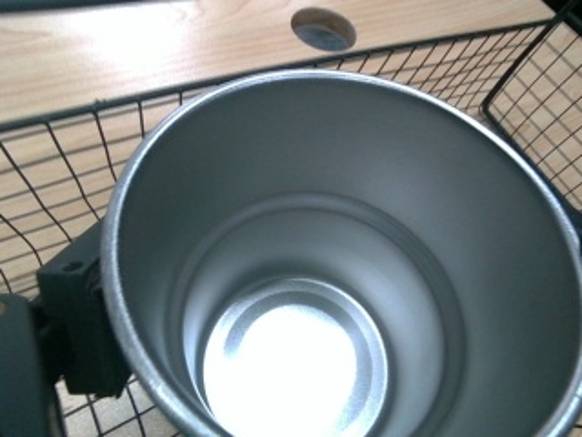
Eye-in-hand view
Tell me the distance between the camera and point <482, 62>.
A) 50.3 centimeters
B) 17.6 centimeters
C) 29.7 centimeters
C) 29.7 centimeters

What's the distance to point <530, 139> from the camera position?
A) 26.6 centimeters
B) 6.6 centimeters
C) 13.3 centimeters
A) 26.6 centimeters

Find the distance between point <95, 197> and the camera.
A) 19.0 centimeters
B) 12.1 centimeters
C) 46.4 centimeters
D) 29.6 centimeters
A) 19.0 centimeters

